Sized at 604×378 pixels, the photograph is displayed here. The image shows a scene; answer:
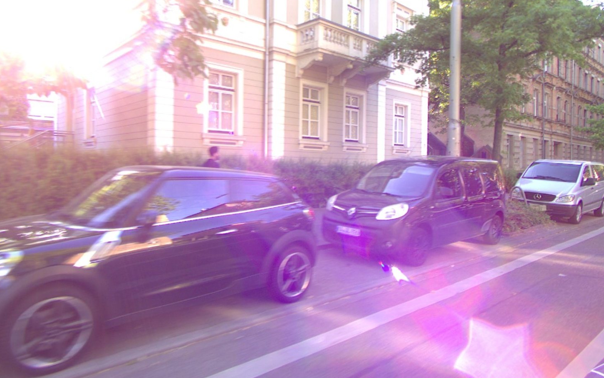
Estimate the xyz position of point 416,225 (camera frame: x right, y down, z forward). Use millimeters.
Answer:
(1795, 542, 6724)

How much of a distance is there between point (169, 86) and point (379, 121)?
9139 mm

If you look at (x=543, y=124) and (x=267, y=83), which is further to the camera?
(x=543, y=124)

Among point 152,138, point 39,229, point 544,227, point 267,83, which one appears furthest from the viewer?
point 267,83

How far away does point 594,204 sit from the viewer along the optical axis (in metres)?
14.1

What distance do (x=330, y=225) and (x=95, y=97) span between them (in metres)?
11.0

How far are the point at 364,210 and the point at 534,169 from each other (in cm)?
984

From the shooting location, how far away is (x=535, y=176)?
13916 millimetres

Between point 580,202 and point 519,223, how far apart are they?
11.7 ft

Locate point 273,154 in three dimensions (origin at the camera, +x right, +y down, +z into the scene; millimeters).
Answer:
(-925, -1061, 13087)

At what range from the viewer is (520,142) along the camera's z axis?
91.9ft

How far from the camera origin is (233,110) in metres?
12.4

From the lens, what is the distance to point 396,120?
1859 cm

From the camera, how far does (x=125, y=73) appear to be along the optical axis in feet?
39.6

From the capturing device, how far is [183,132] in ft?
36.5

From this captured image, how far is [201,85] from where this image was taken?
11400 millimetres

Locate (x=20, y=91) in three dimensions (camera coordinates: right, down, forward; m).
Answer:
(-8.31, -2.76, 11.49)

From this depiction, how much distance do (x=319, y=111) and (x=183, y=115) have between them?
5.43 m

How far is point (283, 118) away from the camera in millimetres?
13254

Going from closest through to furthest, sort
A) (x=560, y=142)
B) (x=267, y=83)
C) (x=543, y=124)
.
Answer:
(x=267, y=83), (x=543, y=124), (x=560, y=142)

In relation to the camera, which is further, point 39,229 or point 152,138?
point 152,138

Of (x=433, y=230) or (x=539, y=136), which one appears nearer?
(x=433, y=230)

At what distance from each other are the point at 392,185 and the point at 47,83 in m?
10.4
